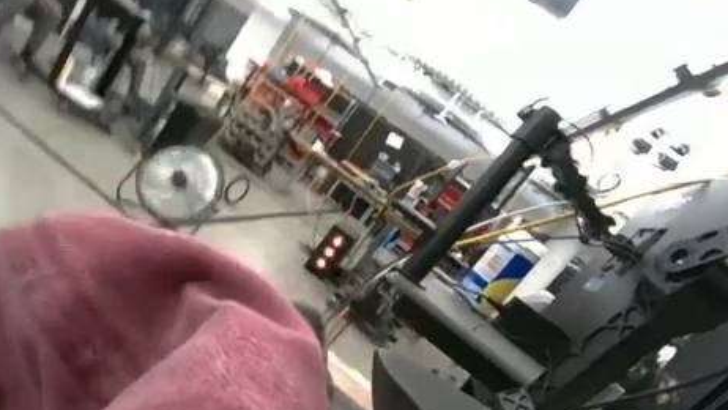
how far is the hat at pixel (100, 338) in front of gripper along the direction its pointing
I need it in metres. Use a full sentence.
Measured along the approach axis, the fingertips are short of the hat at pixel (100, 338) by 0.029 m.
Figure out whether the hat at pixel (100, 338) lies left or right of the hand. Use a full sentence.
Relative to the end effector, the hat at pixel (100, 338) falls on the left.
